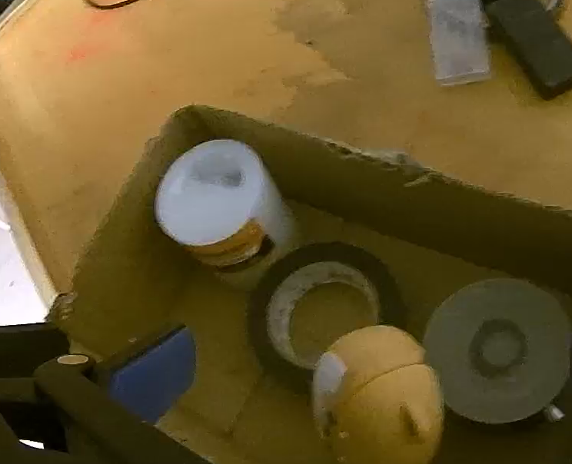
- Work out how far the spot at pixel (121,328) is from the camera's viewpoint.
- 281 mm
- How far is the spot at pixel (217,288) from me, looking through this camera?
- 307 mm
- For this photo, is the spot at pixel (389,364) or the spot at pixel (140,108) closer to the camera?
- the spot at pixel (389,364)
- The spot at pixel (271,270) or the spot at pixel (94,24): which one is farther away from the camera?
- the spot at pixel (94,24)
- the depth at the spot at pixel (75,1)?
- 537 mm
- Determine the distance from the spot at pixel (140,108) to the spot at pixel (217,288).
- 172 mm
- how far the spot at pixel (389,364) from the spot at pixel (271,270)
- 102 mm
